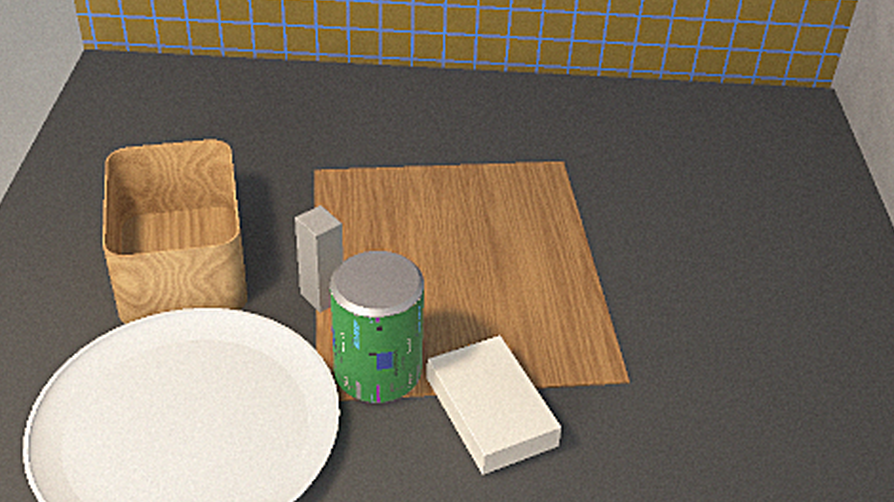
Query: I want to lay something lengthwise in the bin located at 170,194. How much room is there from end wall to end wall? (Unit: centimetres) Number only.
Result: 14.8
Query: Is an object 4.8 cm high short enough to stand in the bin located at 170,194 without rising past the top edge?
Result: yes
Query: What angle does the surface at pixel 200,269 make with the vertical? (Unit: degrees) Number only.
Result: 0
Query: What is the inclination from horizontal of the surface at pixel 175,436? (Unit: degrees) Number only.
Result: 0
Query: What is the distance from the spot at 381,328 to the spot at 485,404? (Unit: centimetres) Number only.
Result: 10.9
